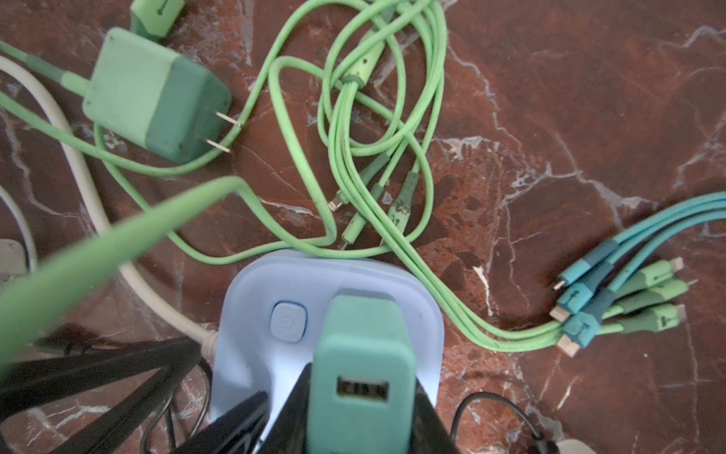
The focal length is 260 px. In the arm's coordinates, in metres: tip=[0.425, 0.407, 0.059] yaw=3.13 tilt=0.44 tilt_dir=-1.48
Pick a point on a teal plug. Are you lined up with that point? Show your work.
Teal plug: pixel (362, 354)
Going straight down, the gripper lands at: (350, 374)
Offset right in the image ~ 0.005 m
Offset up in the image ~ 0.022 m
Image right, in the arm's axes = (cos(yaw), sin(yaw)) = (cos(3.13), sin(3.13)) = (-1.000, 0.012)
Image up, in the arm's axes = (-sin(yaw), cos(yaw)) = (-0.012, -1.000)
Move = offset right * image right + offset up * image up = 0.005 * (-1.000, 0.012) + 0.022 * (-0.012, -1.000) = (-0.005, -0.022) m
Target = tip + move = (0.425, 0.407) + (-0.005, -0.022) = (0.420, 0.385) m
Length of the move = sqrt((-0.005)**2 + (-0.022)**2) = 0.023 m
Lined up (within 0.02 m)? 0.023 >= 0.02, so no
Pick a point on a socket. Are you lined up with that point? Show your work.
Socket: pixel (252, 354)
Going straight down, the gripper lands at: (350, 374)
Offset right in the image ~ -0.043 m
Offset up in the image ~ 0.000 m
Image right, in the arm's axes = (cos(yaw), sin(yaw)) = (cos(3.13), sin(3.13)) = (-1.000, 0.012)
Image up, in the arm's axes = (-sin(yaw), cos(yaw)) = (-0.012, -1.000)
Move = offset right * image right + offset up * image up = -0.043 * (-1.000, 0.012) + 0.000 * (-0.012, -1.000) = (0.043, -0.001) m
Target = tip + move = (0.425, 0.407) + (0.043, -0.001) = (0.468, 0.406) m
Length of the move = sqrt(0.043**2 + (-0.001)**2) = 0.043 m
Lined up (within 0.02 m)? 0.043 >= 0.02, so no
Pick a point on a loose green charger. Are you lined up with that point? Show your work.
Loose green charger: pixel (157, 103)
Going straight down, the gripper lands at: (350, 374)
Offset right in the image ~ -0.082 m
Offset up in the image ~ 0.100 m
Image right, in the arm's axes = (cos(yaw), sin(yaw)) = (cos(3.13), sin(3.13)) = (-1.000, 0.012)
Image up, in the arm's axes = (-sin(yaw), cos(yaw)) = (-0.012, -1.000)
Move = offset right * image right + offset up * image up = -0.082 * (-1.000, 0.012) + 0.100 * (-0.012, -1.000) = (0.081, -0.101) m
Target = tip + move = (0.425, 0.407) + (0.081, -0.101) = (0.506, 0.306) m
Length of the move = sqrt(0.081**2 + (-0.101)**2) = 0.129 m
Lined up (within 0.02 m)? 0.129 >= 0.02, so no
